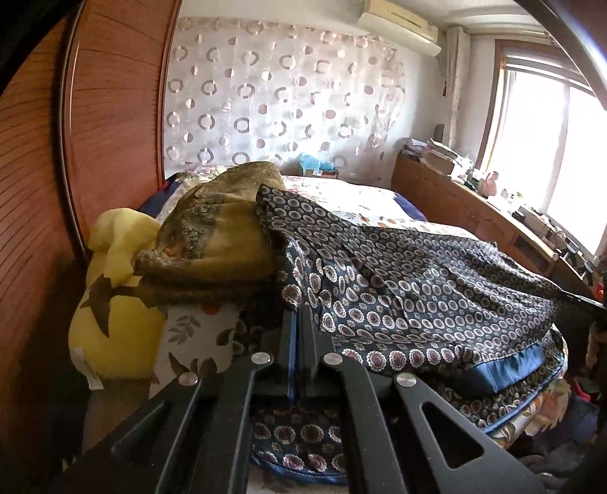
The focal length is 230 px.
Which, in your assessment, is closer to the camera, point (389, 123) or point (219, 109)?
point (219, 109)

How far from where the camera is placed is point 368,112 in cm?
184.3

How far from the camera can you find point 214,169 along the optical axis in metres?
1.246

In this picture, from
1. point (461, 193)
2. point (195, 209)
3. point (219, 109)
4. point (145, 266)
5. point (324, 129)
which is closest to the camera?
point (145, 266)

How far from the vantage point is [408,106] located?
1.827 meters

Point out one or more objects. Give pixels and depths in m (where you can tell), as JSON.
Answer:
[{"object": "olive-gold folded cloth", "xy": [219, 235], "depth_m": 0.250}, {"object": "wooden wardrobe", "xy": [114, 114]}, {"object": "plain blue band", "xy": [512, 368]}, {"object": "yellow pillow", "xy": [114, 304], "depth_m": 0.262}]

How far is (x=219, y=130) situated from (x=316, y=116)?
0.852m

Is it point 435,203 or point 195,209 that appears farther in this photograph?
point 435,203

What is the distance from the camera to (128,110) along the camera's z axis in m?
0.571

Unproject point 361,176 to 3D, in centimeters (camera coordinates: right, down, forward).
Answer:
(64.4, -80.3, 220.6)

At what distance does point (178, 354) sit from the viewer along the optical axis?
16.2 cm

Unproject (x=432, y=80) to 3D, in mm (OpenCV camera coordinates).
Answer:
(1421, -1847, 1644)

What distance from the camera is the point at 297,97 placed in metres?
1.693

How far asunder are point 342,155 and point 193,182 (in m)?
1.505

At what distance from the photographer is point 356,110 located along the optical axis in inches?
71.66

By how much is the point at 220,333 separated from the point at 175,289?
6.0 centimetres

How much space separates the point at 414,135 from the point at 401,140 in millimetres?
170

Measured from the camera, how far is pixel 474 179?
5.043ft
